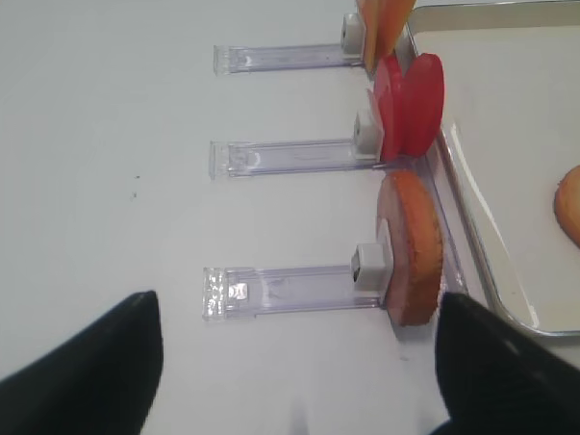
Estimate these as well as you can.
camera to pixel (128,174) distance pls
A. 82.5 cm
B. 41.3 cm
C. 20.7 cm
B.
Find the distance between pixel (24,108) and pixel (128,174).
A. 15.0 cm
B. 31.5 cm
A.
How far is it from pixel (418,42) over to pixel (309,238)?
A. 25.9 cm
B. 37.3 cm
A.
